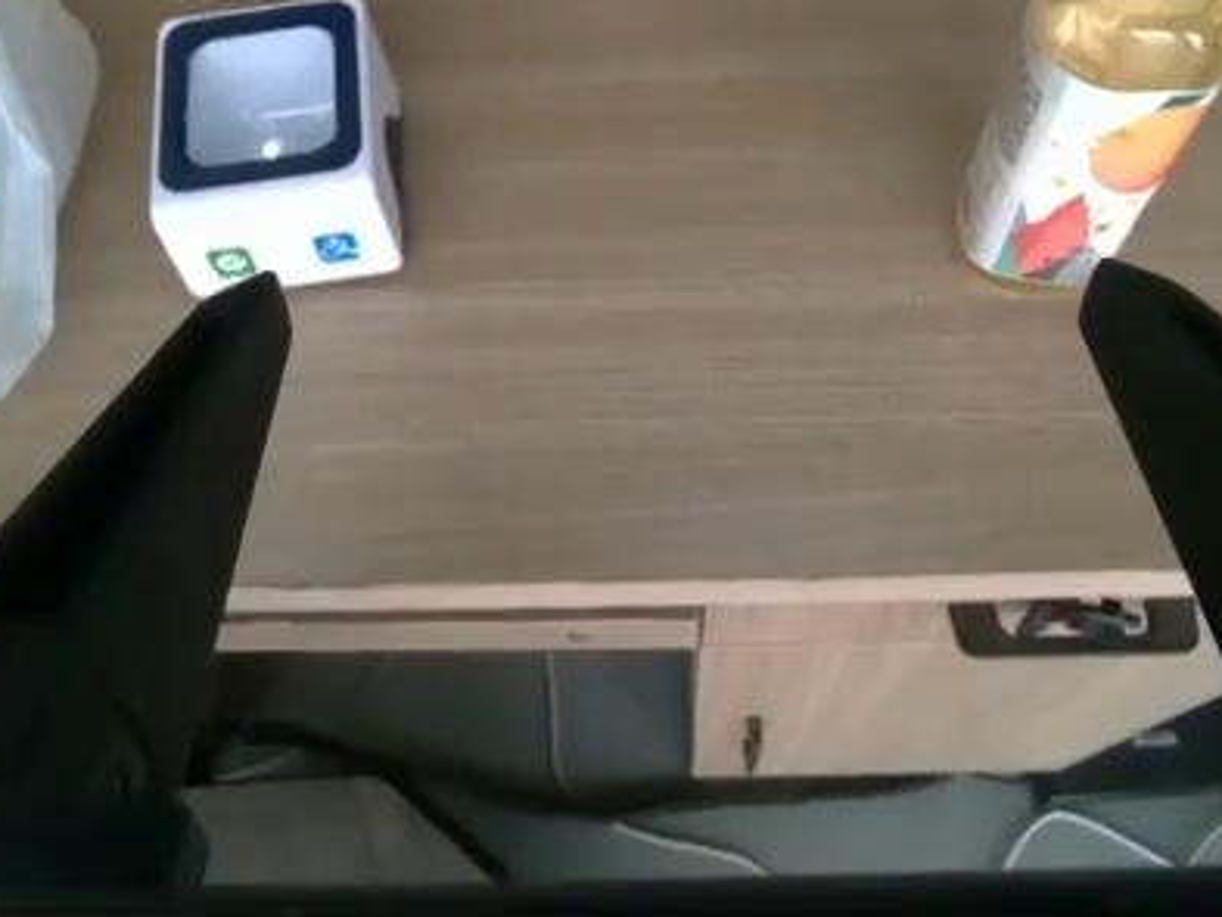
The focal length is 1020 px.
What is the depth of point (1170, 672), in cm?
59.3
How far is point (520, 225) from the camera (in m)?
0.466
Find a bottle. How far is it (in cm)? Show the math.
Position in the image: (1139, 26)
Edges: (1027, 23), (1214, 98)
Span in the image = √((1214 - 1027)² + (98 - 23)²) = 201 px
Actual span ≈ 6.3 cm
Distance from the camera = focal length × actual span / span in the image = 1020 × 6.3 / 201 = 32.0 cm
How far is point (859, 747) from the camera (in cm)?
80.0
